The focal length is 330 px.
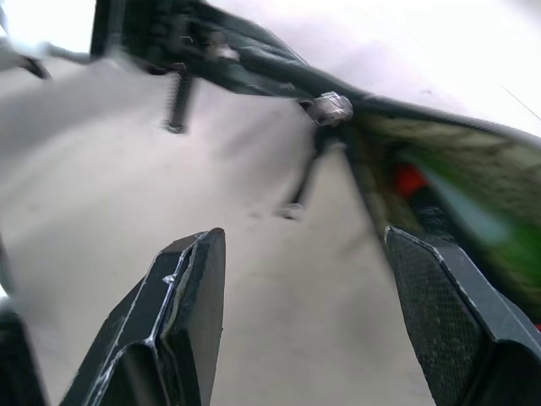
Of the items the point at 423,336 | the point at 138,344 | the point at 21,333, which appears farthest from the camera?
the point at 21,333

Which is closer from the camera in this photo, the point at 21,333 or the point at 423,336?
the point at 423,336

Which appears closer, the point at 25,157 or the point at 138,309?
the point at 138,309

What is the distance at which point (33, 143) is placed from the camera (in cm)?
27.8

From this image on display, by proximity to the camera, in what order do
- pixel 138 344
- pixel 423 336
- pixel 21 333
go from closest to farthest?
pixel 138 344
pixel 423 336
pixel 21 333

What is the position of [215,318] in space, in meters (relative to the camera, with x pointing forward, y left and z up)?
(0.079, 0.012, -0.028)

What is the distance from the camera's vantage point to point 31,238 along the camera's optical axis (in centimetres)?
24.6

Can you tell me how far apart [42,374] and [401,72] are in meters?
0.311

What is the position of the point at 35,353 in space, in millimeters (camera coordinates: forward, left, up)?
(211, 148, -97)

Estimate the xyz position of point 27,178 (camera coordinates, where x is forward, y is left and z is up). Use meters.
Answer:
(0.267, 0.194, 0.019)

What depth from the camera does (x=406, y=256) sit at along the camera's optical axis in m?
0.089

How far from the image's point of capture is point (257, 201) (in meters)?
0.214

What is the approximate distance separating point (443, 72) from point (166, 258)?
0.780 feet

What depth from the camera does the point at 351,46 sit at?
246mm

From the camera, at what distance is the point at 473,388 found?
0.201 feet

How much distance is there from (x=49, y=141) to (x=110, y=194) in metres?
0.084

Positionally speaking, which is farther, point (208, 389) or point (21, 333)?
point (21, 333)

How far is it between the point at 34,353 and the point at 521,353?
0.256 m

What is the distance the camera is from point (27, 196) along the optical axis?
0.260 meters

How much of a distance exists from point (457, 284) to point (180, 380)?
0.057 m

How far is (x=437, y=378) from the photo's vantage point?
71mm

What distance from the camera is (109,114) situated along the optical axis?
0.273 metres

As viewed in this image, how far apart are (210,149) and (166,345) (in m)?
0.193
